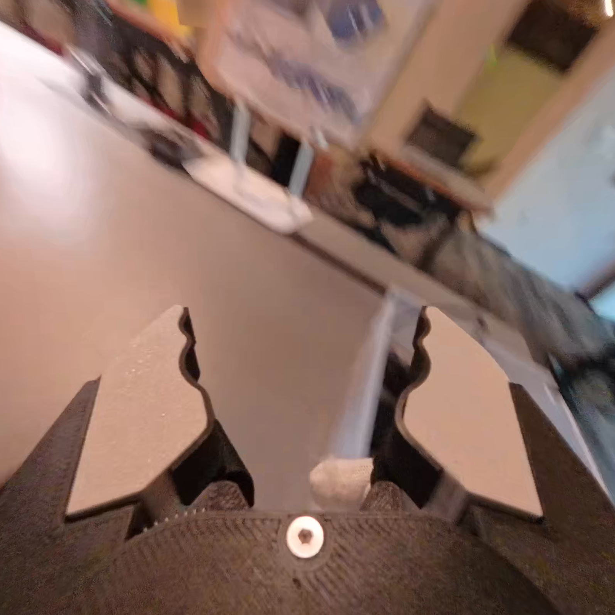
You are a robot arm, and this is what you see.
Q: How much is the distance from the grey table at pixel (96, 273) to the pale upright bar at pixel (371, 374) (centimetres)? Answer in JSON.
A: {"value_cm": 30.1}
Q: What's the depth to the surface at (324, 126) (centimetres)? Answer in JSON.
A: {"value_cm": 50.6}
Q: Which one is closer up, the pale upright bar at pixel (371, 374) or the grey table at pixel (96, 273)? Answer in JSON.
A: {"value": "pale upright bar"}
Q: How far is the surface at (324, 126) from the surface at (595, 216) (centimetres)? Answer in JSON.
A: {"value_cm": 476.8}
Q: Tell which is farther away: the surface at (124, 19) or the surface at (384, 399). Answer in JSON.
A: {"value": "surface at (124, 19)"}
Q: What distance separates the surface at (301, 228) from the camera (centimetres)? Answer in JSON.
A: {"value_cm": 62.0}
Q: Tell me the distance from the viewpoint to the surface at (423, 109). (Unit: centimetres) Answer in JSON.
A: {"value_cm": 217.0}
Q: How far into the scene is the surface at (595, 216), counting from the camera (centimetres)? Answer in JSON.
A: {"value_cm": 378.2}
